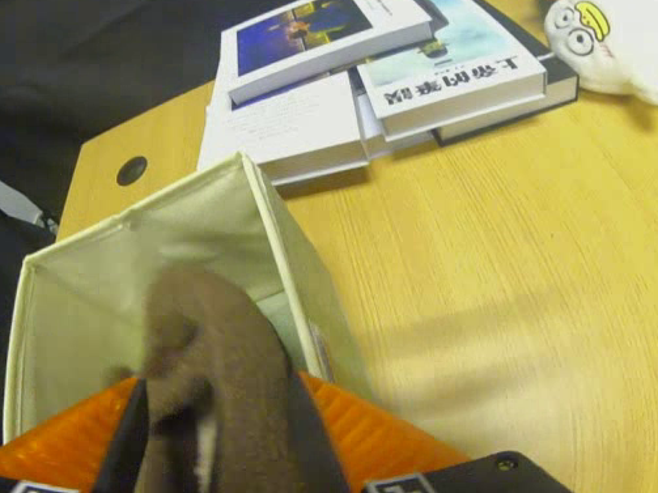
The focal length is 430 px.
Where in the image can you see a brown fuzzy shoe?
[220, 423]

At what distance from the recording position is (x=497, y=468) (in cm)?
8.0

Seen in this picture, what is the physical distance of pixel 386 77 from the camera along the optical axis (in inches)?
14.58

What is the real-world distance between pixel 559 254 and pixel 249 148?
29.3cm

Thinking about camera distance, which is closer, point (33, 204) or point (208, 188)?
point (208, 188)

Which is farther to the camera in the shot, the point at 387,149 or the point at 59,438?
the point at 387,149

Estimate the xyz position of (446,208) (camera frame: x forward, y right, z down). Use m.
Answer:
(0.362, 0.103, -0.035)

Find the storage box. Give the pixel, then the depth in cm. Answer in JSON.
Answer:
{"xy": [80, 305], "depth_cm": 28.2}

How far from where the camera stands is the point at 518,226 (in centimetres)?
33.3

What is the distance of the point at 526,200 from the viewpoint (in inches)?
13.39

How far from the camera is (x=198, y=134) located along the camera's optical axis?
21.91 inches

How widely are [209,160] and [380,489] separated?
0.374m

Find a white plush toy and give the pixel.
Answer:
(625, 41)

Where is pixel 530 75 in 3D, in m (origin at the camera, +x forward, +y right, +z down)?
(0.316, 0.186, -0.159)

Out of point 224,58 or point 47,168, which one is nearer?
point 224,58

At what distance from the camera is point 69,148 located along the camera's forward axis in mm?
729

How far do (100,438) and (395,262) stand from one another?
28.8cm

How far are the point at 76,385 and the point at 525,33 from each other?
0.561m

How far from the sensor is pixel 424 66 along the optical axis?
0.363m

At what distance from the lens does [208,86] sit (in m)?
0.612
